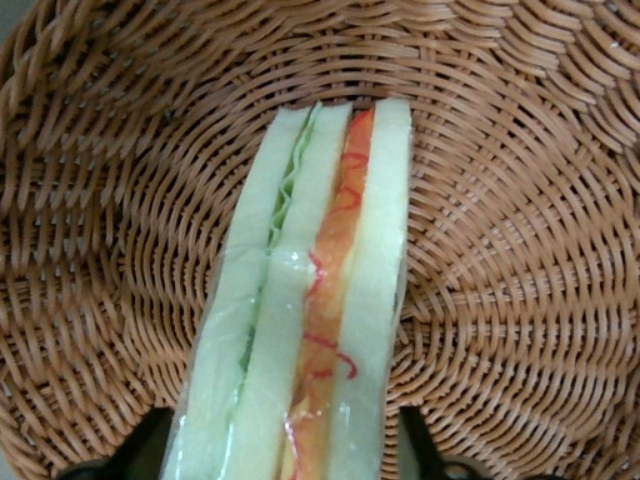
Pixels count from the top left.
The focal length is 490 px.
1. Which of the spot at pixel (585, 430) and the spot at pixel (340, 291) is at the greater distance from the camera?
The spot at pixel (585, 430)
2. Check which of the spot at pixel (226, 330) and the spot at pixel (119, 113) is farther from the camera.
The spot at pixel (119, 113)
3. I'd like the distance from the camera to the sandwich @ (301, 346).
Approx. 0.119 meters
